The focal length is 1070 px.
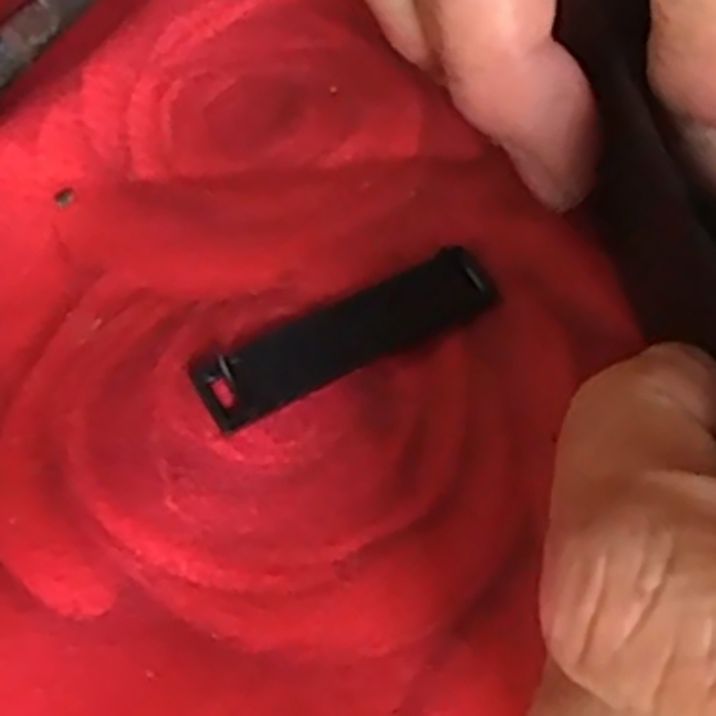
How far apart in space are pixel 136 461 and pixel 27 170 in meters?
0.06

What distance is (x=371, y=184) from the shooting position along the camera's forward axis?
0.17 metres

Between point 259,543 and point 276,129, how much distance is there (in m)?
0.08

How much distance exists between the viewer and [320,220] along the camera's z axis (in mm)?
168

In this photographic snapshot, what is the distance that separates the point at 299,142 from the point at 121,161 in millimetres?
31

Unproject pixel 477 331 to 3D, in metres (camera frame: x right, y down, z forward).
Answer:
(0.018, -0.004, 0.159)

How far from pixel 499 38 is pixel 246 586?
0.08 m

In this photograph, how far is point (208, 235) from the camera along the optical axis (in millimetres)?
170

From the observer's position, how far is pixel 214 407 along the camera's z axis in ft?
0.48

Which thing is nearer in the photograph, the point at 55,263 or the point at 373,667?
the point at 373,667

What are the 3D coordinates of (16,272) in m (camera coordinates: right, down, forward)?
(-0.055, -0.014, 0.170)

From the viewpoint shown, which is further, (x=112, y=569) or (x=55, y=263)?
(x=55, y=263)

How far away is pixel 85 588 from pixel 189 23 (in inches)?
4.23

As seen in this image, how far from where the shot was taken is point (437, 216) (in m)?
0.17

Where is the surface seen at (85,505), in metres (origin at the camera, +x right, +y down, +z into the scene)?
(-0.036, 0.019, 0.140)

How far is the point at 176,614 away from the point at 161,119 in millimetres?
91

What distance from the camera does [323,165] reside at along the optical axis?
0.18 metres

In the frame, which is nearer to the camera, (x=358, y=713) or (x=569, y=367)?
(x=358, y=713)

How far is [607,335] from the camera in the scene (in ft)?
0.51

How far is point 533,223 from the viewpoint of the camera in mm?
166

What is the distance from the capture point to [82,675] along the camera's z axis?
13.3 cm
